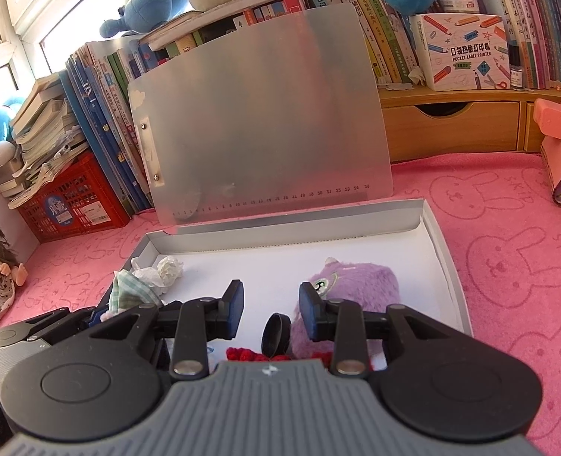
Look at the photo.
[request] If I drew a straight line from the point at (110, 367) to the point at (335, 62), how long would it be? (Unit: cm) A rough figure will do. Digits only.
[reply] 30
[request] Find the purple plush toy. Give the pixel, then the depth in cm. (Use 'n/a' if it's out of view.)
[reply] (360, 286), 16 cm
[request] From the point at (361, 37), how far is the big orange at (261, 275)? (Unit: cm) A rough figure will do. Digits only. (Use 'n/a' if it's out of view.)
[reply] n/a
